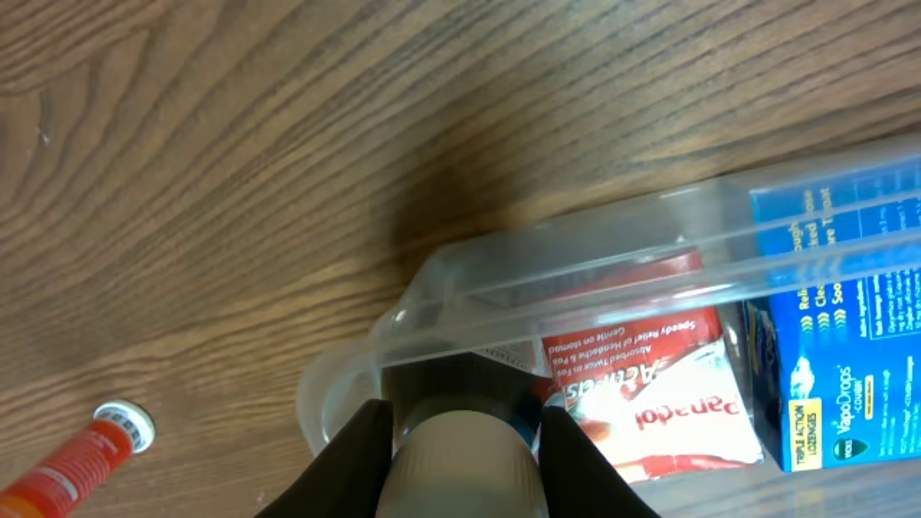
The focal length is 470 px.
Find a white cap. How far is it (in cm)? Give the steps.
Location: (120, 412)
Edges: (107, 403), (151, 443)
Apparent span = sqrt((151 - 107)^2 + (443 - 403)^2) = 59 px
Physical span ≈ 3.2 cm
Depth = focal length * physical span / apparent span = 470 * 3.2 / 59 = 25.5 cm
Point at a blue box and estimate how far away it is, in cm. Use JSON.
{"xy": [832, 331], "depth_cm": 15.6}
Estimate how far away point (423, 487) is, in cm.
7.1
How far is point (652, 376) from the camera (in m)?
0.183
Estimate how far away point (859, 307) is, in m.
0.152
